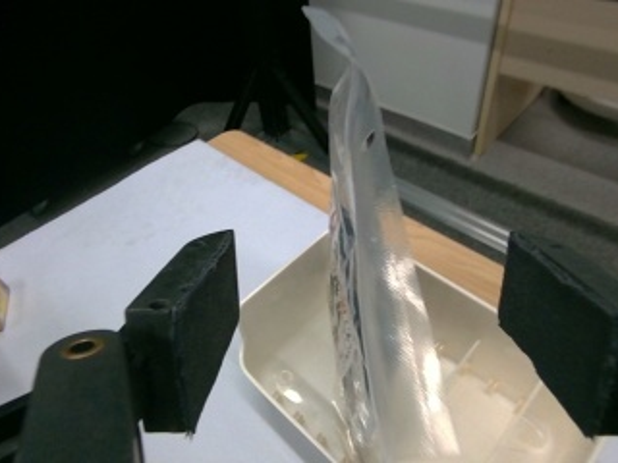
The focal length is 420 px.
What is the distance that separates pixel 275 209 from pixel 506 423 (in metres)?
0.333

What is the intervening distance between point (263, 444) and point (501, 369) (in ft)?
0.633

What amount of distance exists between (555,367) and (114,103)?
163.1 cm

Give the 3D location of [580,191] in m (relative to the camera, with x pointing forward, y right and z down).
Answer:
(1.303, 0.880, -0.128)

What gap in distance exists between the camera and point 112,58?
1.375 meters

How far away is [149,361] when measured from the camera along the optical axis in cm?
6.9

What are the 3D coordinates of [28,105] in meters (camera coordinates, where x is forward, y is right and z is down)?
(1.277, -0.825, -0.373)

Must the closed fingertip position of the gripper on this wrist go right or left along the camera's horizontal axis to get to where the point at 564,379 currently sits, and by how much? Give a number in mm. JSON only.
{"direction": "right", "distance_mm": 32}

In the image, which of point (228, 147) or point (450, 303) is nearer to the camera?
point (450, 303)

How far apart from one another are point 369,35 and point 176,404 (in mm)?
1616

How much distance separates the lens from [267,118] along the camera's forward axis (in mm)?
1701

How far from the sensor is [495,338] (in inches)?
11.62

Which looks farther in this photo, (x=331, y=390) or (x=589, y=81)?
(x=589, y=81)

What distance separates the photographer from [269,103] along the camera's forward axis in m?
1.639

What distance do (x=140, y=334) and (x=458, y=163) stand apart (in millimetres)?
1546

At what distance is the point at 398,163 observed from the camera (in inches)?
60.12

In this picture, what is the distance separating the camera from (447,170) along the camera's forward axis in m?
1.464

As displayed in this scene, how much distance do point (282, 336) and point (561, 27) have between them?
1183mm

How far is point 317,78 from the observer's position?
1815mm

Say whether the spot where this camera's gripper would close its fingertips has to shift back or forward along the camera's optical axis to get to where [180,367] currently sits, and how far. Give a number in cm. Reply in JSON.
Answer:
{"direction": "back", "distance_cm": 4.2}

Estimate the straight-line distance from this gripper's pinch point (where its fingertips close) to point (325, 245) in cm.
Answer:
24.6

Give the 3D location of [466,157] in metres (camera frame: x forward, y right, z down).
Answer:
(1.498, 0.576, -0.271)

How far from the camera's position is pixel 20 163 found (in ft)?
4.436

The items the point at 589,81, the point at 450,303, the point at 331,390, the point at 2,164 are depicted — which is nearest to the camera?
the point at 450,303

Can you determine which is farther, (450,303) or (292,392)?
(292,392)

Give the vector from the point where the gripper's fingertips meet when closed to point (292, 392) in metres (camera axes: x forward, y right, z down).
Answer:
(0.242, -0.029, 0.129)

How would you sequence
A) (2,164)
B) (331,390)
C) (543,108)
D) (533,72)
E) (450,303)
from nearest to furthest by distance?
(450,303)
(331,390)
(533,72)
(2,164)
(543,108)
